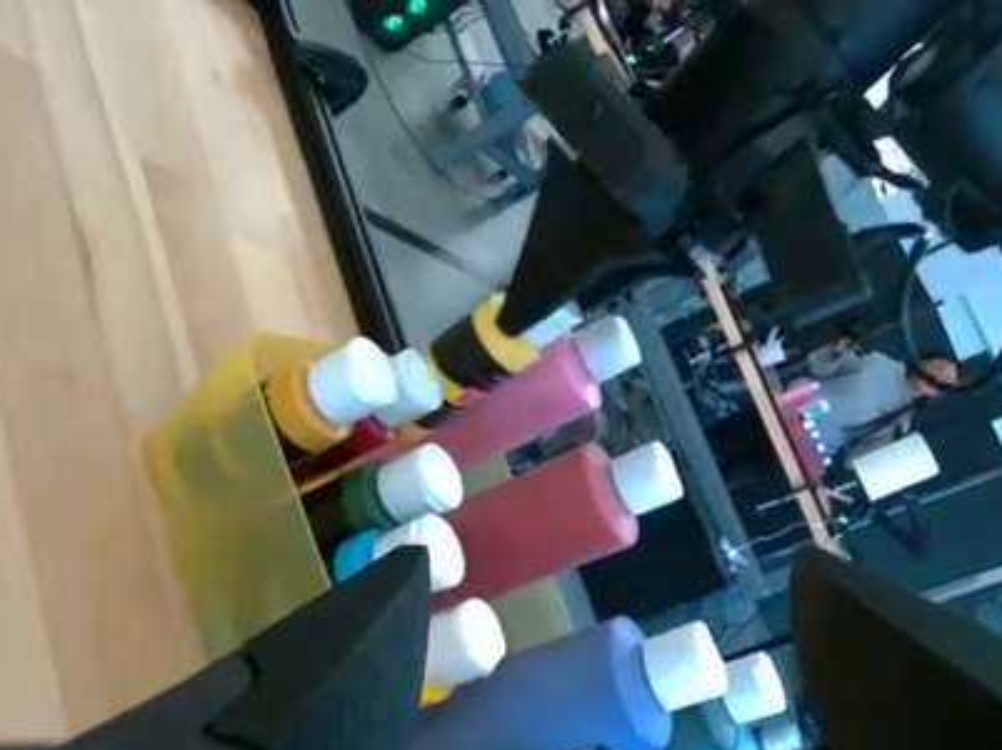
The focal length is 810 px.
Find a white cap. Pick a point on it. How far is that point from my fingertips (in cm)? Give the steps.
Where the fingertips would meet: at (622, 582), depth ≈ 10.9 cm
White cap: at (683, 663), depth ≈ 28.9 cm
Forward = object depth - fingertip depth = 28.9 - 10.9 = 18.0 cm
Right of the fingertips ≈ 3.9 cm
Down from the fingertips ≈ 5.9 cm
Straight-line distance = sqrt(forward^2 + right^2 + down^2) = sqrt(18.0^2 + 3.9^2 + 5.9^2) = 19.3 cm
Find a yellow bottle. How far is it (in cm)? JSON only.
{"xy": [466, 646], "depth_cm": 28.0}
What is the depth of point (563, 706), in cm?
29.2
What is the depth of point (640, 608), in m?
2.841
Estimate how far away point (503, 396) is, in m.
0.389
